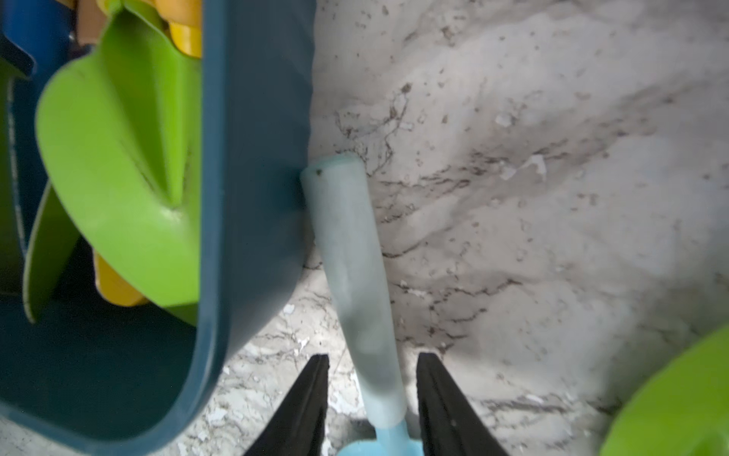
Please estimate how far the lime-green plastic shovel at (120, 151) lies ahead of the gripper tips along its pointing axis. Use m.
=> 0.018m.
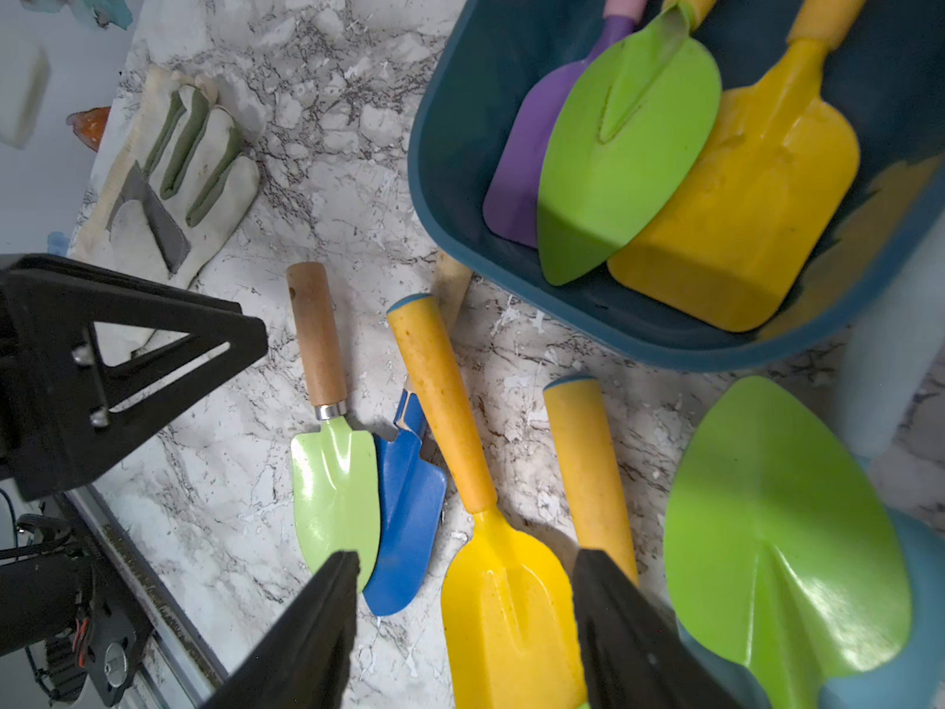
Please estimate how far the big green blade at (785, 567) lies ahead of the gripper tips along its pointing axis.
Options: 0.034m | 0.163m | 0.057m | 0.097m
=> 0.034m
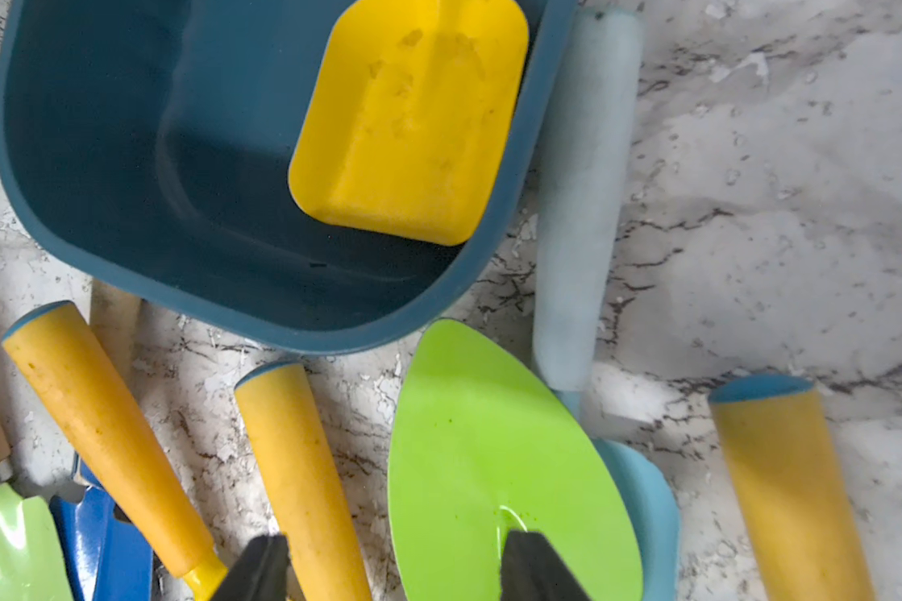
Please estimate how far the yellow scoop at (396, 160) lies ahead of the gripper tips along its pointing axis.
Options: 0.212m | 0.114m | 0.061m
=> 0.114m
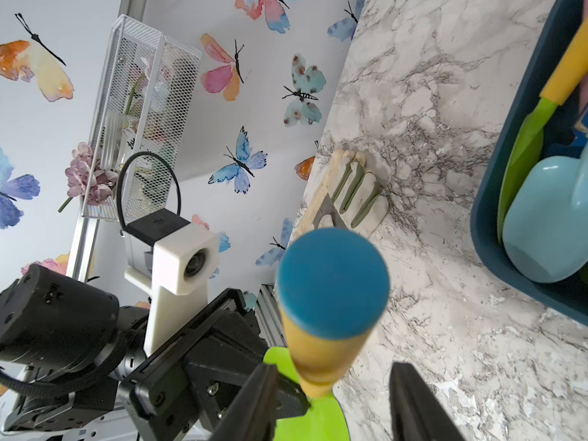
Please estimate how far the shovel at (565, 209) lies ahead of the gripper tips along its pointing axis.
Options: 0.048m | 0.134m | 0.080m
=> 0.134m
